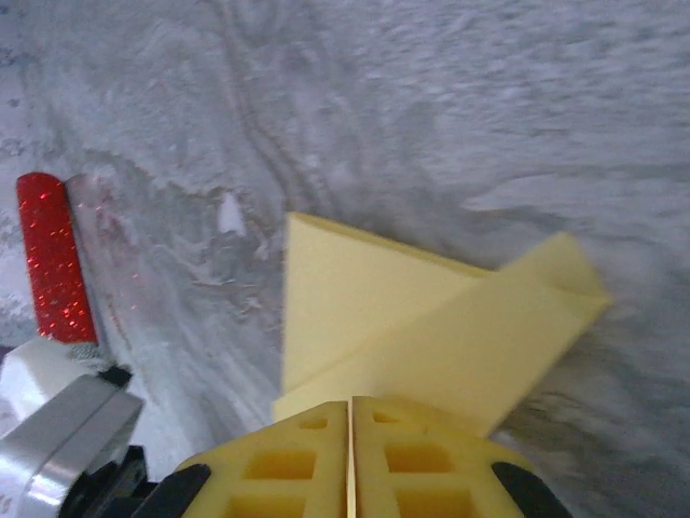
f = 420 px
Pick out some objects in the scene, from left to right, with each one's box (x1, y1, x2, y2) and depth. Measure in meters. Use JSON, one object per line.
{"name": "red glitter object", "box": [16, 173, 96, 343], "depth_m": 0.341}
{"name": "folded yellow paper", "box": [274, 216, 610, 435], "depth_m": 0.084}

